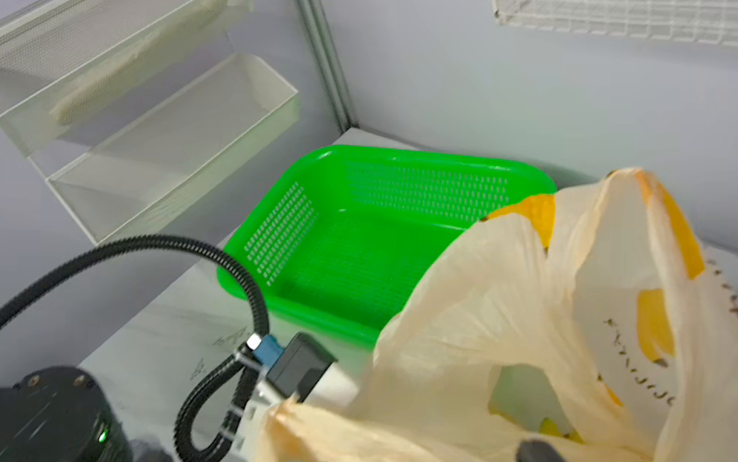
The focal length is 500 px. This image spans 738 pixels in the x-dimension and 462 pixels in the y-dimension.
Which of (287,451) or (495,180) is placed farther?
(495,180)

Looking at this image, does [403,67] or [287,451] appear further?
[403,67]

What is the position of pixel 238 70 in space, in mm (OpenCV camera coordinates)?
(-200, -231, 736)

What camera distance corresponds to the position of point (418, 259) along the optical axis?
0.666 m

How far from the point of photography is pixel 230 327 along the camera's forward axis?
0.679 metres

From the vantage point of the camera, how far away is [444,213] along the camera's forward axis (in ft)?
2.228

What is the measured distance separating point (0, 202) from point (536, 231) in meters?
0.646

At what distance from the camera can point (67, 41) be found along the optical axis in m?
0.578

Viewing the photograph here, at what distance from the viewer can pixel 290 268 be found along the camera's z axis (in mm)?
708

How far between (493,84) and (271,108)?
31.7 centimetres

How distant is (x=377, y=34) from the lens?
2.528 ft

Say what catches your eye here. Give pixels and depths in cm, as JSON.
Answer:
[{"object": "green basket", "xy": [353, 248], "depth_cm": 70.8}]

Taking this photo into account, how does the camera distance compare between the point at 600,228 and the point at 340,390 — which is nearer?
the point at 600,228

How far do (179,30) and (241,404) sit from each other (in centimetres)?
43.2

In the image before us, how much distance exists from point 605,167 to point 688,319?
47.5 centimetres

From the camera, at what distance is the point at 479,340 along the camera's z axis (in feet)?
1.050

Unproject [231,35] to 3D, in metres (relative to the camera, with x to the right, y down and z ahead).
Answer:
(-0.216, -0.288, 0.746)

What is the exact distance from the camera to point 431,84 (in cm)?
75.6
